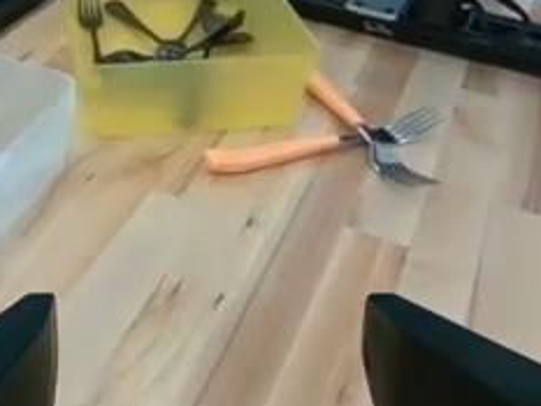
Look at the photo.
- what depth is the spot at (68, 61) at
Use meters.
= 0.64
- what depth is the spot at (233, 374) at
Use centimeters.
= 41
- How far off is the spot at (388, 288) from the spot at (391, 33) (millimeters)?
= 344
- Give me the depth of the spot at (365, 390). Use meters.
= 0.42
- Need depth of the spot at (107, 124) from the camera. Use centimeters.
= 55
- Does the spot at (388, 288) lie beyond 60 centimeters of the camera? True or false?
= False.
